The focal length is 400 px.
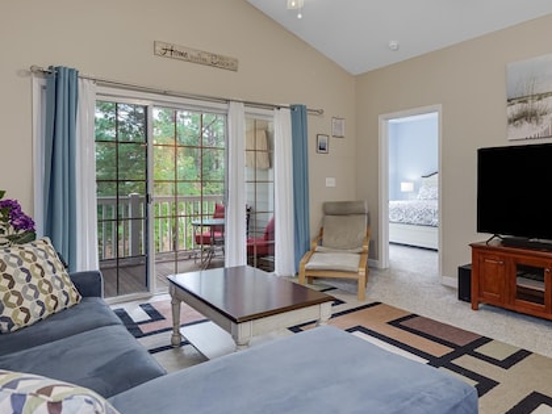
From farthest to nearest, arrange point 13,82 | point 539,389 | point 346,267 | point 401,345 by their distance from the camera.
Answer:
point 346,267 → point 13,82 → point 401,345 → point 539,389

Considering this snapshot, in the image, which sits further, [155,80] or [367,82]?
[367,82]

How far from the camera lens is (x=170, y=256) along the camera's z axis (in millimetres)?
4892

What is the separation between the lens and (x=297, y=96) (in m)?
5.02

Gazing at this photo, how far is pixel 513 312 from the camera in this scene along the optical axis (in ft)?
11.1

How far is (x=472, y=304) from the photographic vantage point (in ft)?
11.5

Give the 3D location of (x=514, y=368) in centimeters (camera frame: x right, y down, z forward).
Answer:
(151, 102, 241)

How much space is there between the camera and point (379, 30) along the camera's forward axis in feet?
14.1

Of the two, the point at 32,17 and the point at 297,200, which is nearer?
the point at 32,17

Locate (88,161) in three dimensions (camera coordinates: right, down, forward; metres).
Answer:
(-1.66, -0.42, 3.73)

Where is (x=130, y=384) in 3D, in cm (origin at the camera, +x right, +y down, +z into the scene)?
(-53, 66, 158)

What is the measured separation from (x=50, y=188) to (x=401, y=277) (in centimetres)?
374

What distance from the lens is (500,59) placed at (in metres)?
3.69

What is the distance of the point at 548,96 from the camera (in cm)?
332

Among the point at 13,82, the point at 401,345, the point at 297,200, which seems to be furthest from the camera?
the point at 297,200

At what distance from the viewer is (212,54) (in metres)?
4.36

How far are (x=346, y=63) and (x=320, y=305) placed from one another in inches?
151

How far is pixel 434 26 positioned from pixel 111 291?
13.9 ft

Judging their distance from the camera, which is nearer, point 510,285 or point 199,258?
point 510,285

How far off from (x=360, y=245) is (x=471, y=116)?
1.96 m

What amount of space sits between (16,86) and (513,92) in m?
4.44

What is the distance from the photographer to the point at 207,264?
16.2 feet

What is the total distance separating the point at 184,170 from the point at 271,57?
1733mm
